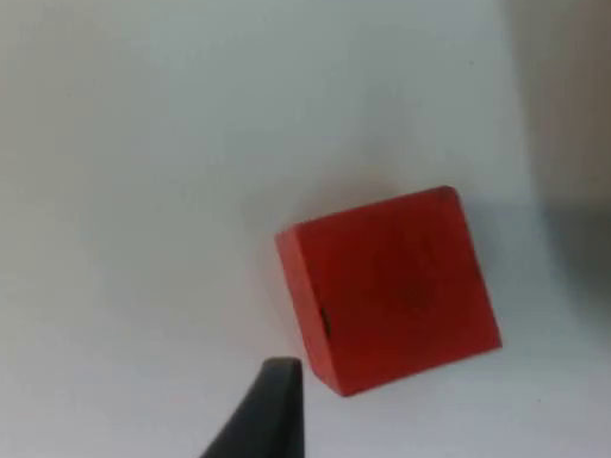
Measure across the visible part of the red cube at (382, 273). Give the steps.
True span ≈ 4.8 cm
Edge pixels: (364, 206), (411, 373)
Span in pixels = √((411 − 364)² + (373 − 206)²) = 173 px
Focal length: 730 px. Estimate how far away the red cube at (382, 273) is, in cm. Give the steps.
Distance = focal length × true span / span in pixels = 730 × 4.8 / 173 = 20.3 cm
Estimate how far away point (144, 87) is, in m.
0.25
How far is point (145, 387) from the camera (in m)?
0.23
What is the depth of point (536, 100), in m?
0.27
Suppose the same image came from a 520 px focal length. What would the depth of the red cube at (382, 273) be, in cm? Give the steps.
Distance = focal length × true span / span in pixels = 520 × 4.8 / 173 = 14.4 cm
